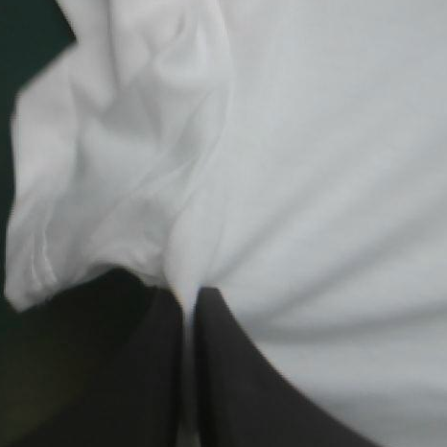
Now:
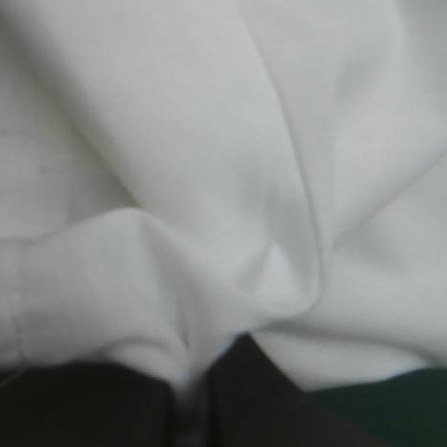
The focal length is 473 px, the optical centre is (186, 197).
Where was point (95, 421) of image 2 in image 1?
on the gripper
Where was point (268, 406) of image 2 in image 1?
on the gripper
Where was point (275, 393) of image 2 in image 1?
on the gripper
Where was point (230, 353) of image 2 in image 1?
on the gripper
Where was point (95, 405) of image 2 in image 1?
on the gripper
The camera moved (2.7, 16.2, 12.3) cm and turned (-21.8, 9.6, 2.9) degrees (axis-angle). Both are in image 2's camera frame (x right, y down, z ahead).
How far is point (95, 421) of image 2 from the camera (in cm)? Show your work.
Match in image 1: it moves with the camera, so can't triangulate
Depth ≈ 6.4 cm
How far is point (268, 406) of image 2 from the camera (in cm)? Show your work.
Match in image 1: it moves with the camera, so can't triangulate
Depth ≈ 6.9 cm
